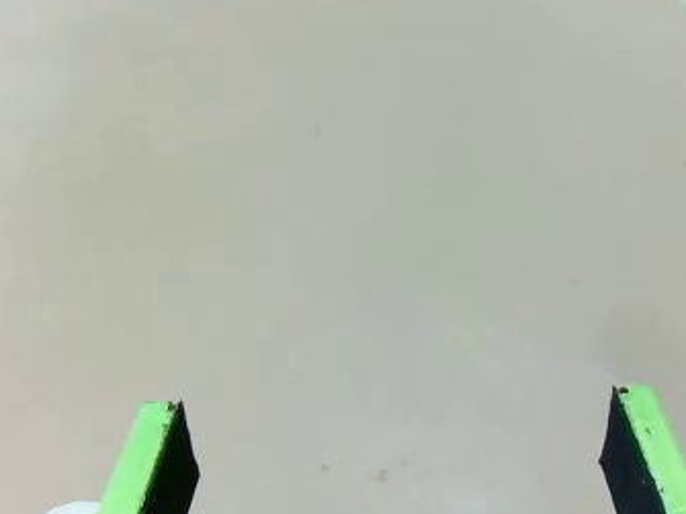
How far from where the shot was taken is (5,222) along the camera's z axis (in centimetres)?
43.7

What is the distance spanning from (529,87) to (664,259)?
0.123 m

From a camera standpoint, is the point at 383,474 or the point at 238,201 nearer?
the point at 383,474

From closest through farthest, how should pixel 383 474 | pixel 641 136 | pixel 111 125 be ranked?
pixel 383 474, pixel 641 136, pixel 111 125

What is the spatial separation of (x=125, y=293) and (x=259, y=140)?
0.113m

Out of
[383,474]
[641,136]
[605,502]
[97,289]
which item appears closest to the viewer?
[605,502]

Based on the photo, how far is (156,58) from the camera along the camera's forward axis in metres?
0.473

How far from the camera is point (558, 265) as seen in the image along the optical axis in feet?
1.096

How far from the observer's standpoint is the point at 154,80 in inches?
18.20

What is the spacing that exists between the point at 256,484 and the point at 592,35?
297 millimetres

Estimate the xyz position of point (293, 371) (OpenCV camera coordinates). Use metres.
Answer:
(-0.023, 0.053, 0.343)

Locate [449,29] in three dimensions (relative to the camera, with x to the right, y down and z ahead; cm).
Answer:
(6.2, -13.3, 42.1)

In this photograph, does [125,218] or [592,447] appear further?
[125,218]

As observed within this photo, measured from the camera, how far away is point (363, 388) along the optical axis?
0.330 m

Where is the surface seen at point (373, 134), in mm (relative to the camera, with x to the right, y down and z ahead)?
(16, -66, 396)

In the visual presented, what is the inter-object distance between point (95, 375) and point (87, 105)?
0.640 feet

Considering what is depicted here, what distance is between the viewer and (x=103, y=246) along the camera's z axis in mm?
407

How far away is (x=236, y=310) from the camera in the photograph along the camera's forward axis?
14.39 inches

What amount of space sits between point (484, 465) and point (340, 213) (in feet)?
0.481

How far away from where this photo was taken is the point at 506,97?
1.270ft

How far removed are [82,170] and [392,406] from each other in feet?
0.809

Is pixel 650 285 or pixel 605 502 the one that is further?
pixel 650 285

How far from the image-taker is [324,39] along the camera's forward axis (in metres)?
0.441
